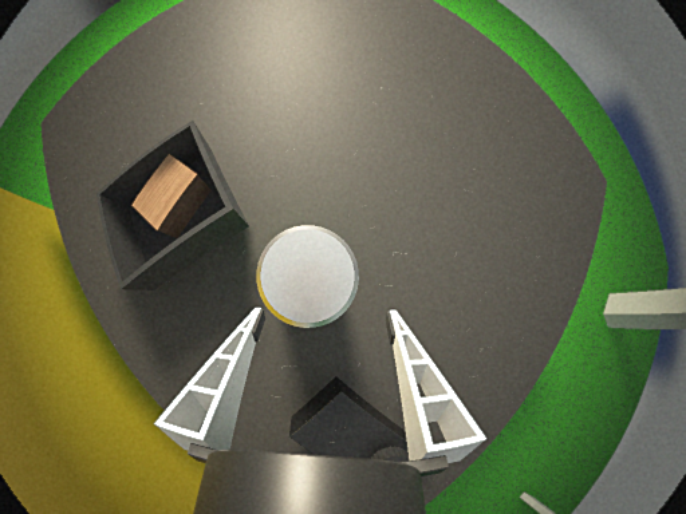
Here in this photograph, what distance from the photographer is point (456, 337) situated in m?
0.296

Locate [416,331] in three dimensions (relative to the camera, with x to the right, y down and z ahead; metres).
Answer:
(0.089, 0.091, 0.291)

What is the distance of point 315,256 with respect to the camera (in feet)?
0.577

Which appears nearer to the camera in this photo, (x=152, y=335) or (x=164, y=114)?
(x=152, y=335)

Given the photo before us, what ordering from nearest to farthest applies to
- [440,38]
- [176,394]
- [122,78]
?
[176,394], [122,78], [440,38]

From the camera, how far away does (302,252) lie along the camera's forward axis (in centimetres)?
17.5

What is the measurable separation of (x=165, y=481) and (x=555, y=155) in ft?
3.466

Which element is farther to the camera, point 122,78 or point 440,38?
point 440,38

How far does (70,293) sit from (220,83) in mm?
654

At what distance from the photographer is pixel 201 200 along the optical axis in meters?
0.268

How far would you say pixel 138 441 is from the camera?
0.973ft

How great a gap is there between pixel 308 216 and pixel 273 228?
4.3 cm

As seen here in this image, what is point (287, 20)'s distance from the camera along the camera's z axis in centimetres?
33.6

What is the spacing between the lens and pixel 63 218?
23.5 centimetres

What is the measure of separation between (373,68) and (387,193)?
0.772 ft

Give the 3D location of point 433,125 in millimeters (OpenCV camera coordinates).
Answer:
(139, -203, 335)

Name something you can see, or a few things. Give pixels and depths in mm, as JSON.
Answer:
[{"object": "can", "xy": [307, 276], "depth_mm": 173}, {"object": "block", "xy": [172, 197], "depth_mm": 222}, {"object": "box", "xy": [343, 424], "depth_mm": 218}, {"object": "bin", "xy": [142, 237], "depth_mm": 256}]

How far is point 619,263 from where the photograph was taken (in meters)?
1.320
